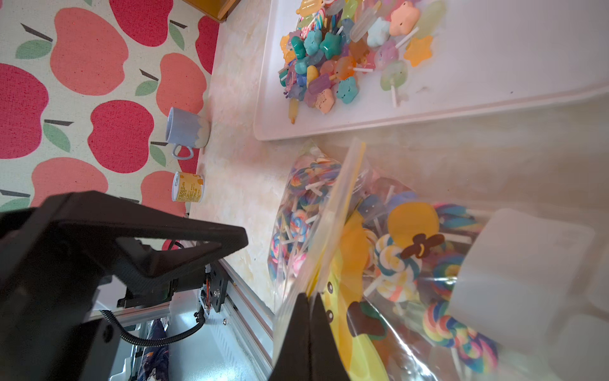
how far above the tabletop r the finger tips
10.3 cm
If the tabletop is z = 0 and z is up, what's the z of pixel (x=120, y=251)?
16.8 cm
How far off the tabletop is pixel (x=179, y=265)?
14.1 cm
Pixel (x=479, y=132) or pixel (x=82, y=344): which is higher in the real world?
pixel (x=82, y=344)
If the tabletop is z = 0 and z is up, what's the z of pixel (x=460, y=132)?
0.0 cm
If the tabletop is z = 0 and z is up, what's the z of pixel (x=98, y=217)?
17.8 cm
